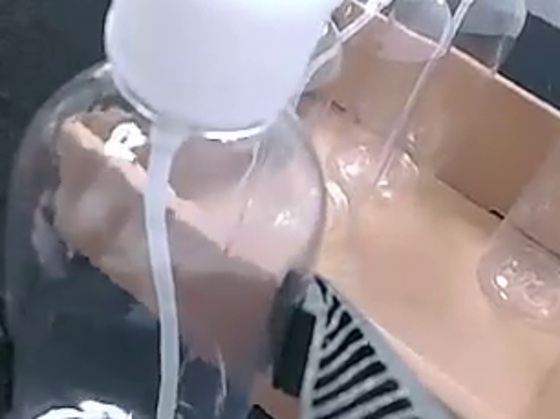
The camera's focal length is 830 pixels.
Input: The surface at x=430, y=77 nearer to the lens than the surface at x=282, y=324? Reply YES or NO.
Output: NO
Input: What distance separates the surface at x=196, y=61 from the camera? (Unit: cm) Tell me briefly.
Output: Approximately 8.6 centimeters.
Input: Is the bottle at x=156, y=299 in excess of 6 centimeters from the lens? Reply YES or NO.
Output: YES
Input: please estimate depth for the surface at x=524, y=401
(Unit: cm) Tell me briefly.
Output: Around 27.7 centimeters.
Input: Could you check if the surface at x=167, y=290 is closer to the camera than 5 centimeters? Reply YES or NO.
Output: NO
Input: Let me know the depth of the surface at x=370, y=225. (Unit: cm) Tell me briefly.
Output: Looks like 31.3 centimeters.
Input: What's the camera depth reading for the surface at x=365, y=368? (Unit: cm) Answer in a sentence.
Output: That's 10.9 centimeters.
